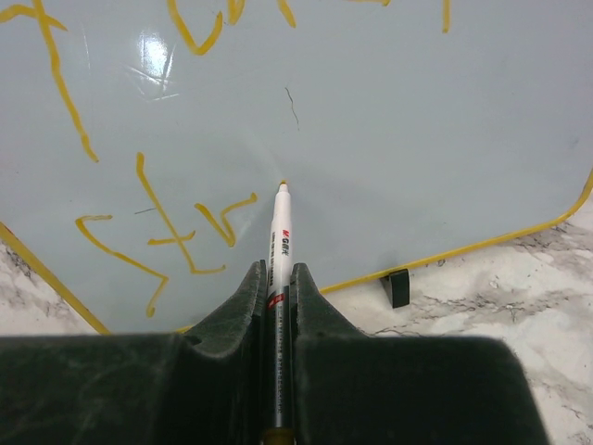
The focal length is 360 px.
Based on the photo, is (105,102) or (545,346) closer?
(105,102)

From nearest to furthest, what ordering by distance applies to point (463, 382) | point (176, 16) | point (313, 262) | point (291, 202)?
point (463, 382), point (176, 16), point (291, 202), point (313, 262)

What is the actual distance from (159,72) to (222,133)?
0.121 feet

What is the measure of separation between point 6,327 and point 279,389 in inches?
12.11

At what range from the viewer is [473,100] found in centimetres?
18.5

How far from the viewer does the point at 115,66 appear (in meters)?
0.14

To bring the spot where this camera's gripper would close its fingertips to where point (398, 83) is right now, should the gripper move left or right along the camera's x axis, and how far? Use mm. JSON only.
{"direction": "right", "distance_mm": 53}

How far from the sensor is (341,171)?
19.8 cm

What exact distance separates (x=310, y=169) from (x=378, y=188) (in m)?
0.04

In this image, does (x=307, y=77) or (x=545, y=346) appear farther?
(x=545, y=346)

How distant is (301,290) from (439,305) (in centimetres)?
19.2

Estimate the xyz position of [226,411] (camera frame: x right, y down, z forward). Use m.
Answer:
(-0.012, 0.029, 0.057)

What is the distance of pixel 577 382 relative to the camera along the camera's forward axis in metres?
0.24

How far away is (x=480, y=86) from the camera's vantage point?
181 millimetres

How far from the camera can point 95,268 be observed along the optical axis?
205 mm

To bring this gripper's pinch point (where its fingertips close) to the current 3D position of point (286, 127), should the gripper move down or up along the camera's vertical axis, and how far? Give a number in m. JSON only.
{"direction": "up", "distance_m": 0.066}

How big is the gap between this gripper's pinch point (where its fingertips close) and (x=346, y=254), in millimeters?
100

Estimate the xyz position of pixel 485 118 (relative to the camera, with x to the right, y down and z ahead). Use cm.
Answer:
(10.0, -5.8, 19.4)

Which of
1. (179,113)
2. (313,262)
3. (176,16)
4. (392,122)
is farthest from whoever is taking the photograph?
(313,262)

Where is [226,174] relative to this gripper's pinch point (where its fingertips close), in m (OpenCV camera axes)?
(-0.031, -0.045, 0.036)

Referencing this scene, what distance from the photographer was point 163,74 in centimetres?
14.8

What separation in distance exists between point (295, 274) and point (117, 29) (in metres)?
0.11

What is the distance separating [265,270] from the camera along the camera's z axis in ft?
0.44

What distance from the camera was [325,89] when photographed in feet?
0.55

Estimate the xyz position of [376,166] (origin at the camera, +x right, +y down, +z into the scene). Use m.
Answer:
(0.042, -0.032, 0.200)

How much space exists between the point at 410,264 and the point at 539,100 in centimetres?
12.8

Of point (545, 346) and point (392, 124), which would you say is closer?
point (392, 124)
